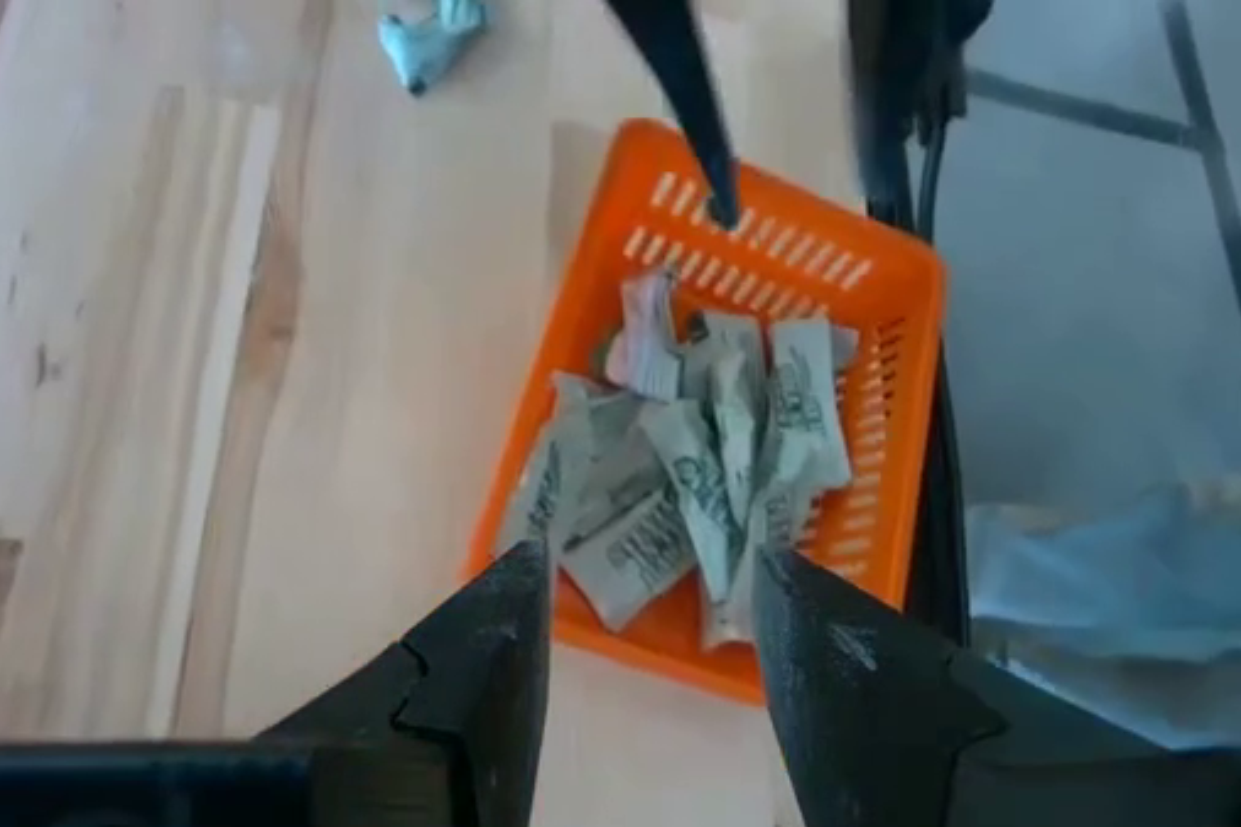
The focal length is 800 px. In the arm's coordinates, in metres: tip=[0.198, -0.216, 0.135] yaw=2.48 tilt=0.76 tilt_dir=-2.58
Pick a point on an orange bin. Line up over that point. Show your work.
Orange bin: pixel (810, 261)
Where the gripper would land: (480, 670)
Offset right in the image ≈ 0.093 m
Offset up in the image ≈ 0.127 m
Image right, in the arm's axes = (cos(yaw), sin(yaw)) = (cos(2.48), sin(2.48)) = (-0.789, 0.614)
Image up, in the arm's axes = (-sin(yaw), cos(yaw)) = (-0.614, -0.789)
Move = offset right * image right + offset up * image up = 0.093 * (-0.789, 0.614) + 0.127 * (-0.614, -0.789) = (-0.151, -0.043) m
New position = tip + move = (0.198, -0.216) + (-0.151, -0.043) = (0.047, -0.259) m
Distance to move = sqrt((-0.151)^2 + (-0.043)^2) = 0.157 m
Lined up before the move (within 0.02 m)? 0.157 >= 0.02, so no
